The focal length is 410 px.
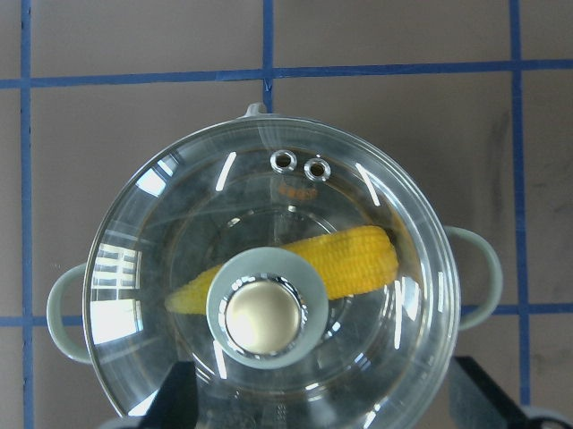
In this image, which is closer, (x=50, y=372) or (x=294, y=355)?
(x=294, y=355)

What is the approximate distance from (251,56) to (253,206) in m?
0.16

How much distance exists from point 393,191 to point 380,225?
2.12 inches

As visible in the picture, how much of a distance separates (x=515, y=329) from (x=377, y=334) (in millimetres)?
163

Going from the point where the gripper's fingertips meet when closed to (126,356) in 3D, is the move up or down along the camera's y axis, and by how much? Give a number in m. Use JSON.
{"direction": "down", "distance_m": 0.037}

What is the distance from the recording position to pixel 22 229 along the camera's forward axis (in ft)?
1.33

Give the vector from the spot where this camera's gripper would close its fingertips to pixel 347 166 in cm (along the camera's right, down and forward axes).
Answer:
(2.7, -9.0, 11.9)

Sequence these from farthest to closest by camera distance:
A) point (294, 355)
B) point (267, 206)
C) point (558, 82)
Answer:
point (558, 82), point (267, 206), point (294, 355)

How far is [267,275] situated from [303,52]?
26.9cm

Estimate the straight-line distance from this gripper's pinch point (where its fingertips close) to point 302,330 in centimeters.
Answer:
4.8

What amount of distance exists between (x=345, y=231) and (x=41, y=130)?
1.040 feet

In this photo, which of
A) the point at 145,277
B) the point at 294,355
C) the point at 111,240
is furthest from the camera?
the point at 145,277

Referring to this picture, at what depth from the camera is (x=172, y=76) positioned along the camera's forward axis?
405 mm

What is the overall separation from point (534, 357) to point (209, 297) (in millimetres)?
330

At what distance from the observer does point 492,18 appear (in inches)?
15.66

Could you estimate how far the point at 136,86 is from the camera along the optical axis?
15.99 inches

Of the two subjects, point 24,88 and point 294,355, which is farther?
point 24,88

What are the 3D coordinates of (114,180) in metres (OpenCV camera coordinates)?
(-0.174, -0.031, 0.406)

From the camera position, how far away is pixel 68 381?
0.40m

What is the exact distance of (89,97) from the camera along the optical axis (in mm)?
407

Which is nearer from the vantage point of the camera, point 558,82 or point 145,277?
point 145,277

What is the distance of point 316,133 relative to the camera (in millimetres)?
273

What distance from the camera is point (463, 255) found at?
15.47 inches

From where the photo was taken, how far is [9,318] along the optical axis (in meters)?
0.41

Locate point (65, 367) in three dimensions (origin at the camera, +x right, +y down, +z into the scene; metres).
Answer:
(-0.221, 0.153, 0.403)

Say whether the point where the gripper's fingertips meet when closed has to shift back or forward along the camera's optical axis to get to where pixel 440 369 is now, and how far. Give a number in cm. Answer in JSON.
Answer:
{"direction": "forward", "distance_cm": 9.7}

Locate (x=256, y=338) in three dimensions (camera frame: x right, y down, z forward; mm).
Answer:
(-18, 63, 205)
